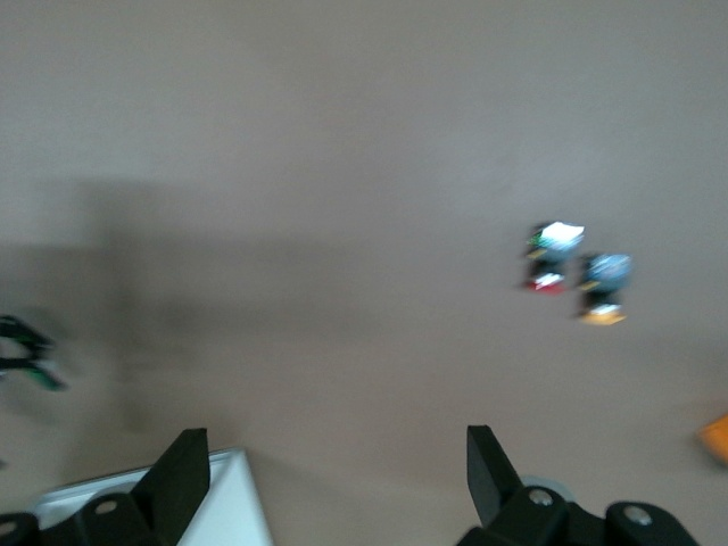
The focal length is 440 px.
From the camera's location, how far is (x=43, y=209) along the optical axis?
54.1 cm

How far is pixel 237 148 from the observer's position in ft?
1.689

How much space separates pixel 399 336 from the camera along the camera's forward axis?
0.540 metres

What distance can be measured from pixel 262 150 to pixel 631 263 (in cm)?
45.1

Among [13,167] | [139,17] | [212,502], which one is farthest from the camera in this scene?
[13,167]

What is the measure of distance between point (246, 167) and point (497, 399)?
416 millimetres

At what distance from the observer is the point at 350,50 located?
0.490m

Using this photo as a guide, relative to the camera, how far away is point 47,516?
523mm

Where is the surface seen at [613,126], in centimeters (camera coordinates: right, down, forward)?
(27.5, -16.5, 48.7)

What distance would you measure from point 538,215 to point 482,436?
42.2 centimetres

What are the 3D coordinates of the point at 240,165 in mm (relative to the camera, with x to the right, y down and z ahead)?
(-149, -129, 518)

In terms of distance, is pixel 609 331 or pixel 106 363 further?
pixel 106 363

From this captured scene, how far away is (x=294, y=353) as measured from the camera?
0.551m

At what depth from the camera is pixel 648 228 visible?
502 mm

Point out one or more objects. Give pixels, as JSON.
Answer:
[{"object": "orange block", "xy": [717, 438]}]

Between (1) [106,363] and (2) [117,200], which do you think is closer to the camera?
(2) [117,200]

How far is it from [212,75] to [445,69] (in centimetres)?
26.6

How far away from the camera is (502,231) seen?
1.685 ft
